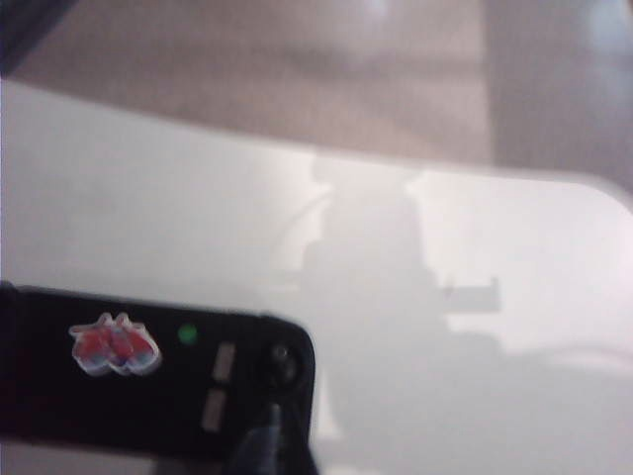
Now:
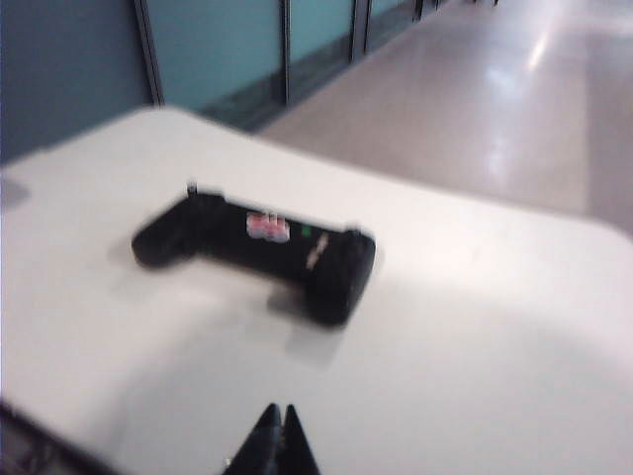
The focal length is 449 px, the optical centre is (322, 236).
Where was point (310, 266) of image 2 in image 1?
[211, 426]
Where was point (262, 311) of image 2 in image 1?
out of view
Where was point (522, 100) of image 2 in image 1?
out of view
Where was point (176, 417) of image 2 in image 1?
out of view
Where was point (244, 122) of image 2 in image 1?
out of view
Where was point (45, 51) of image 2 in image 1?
out of view
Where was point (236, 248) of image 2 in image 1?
[64, 423]
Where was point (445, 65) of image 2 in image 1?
out of view
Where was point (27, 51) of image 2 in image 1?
out of view
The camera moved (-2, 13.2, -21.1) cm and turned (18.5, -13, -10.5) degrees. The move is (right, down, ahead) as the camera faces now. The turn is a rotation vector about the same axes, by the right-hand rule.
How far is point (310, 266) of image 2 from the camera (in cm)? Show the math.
Same point in image 1: (211, 426)
Lens distortion: small
Corrected for the turn = (211, 426) rotated by (-18.5, 13, 10.5) degrees = (251, 597)
Parallax in y = 597 - 266 = 331 px
Pixels from centre = 597 - 236 = 361 px
Depth = (focal length * move down - pixels from centre * move ahead) / parallax = (449 * 13.2 - 361 * (-21.1)) / 331 = (5926.8 - (-7617.1)) / 331 = 13543.9 / 331 = 40.9 cm
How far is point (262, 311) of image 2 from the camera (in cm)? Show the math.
Same point in image 1: out of view, so can't triangulate
Depth by eye ~ 40.1 cm
